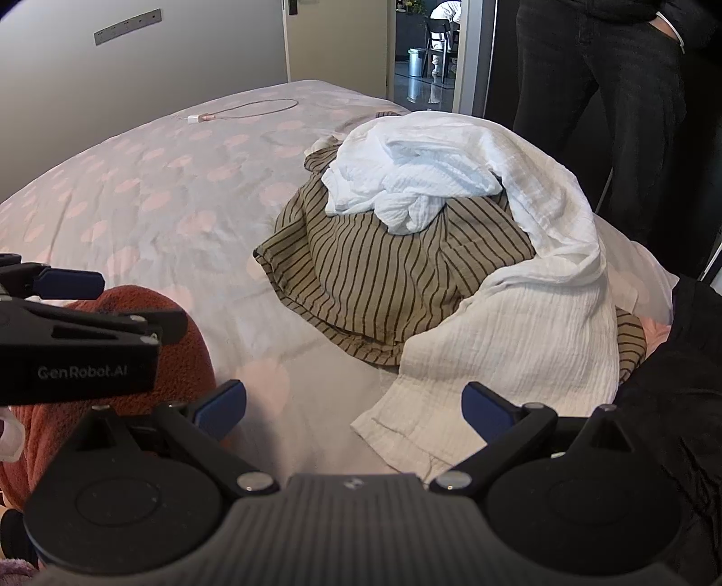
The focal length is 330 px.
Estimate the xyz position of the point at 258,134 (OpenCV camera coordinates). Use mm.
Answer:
(-251, -439, 776)

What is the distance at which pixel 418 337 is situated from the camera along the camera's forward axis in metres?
0.304

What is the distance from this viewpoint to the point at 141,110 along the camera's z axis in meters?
1.502

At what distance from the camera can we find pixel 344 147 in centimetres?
50.7

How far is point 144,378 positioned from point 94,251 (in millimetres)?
566

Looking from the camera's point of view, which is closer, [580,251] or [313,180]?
[580,251]

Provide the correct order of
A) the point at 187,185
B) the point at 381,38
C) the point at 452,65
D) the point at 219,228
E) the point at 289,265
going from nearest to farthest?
1. the point at 289,265
2. the point at 219,228
3. the point at 187,185
4. the point at 381,38
5. the point at 452,65

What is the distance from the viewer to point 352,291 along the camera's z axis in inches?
14.80

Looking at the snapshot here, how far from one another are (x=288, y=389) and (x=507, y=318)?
21.7cm

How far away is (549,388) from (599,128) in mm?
1485

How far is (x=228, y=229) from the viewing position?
49.5cm

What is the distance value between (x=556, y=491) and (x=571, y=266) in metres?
0.288

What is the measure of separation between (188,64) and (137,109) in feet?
1.362

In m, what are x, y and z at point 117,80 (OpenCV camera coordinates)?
(-1.413, -1.322, 1.291)

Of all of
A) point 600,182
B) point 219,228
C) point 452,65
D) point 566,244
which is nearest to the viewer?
point 566,244

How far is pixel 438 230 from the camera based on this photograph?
38.3 centimetres

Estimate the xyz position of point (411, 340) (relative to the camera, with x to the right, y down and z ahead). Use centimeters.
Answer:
(5.1, 3.4, 30.6)

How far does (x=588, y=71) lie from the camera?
0.474 meters

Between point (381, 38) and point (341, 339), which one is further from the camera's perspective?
point (381, 38)

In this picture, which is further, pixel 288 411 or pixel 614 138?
pixel 614 138

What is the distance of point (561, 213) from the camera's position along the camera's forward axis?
1.085ft

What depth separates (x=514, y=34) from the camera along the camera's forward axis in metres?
1.174

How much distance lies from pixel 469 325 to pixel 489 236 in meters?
0.115
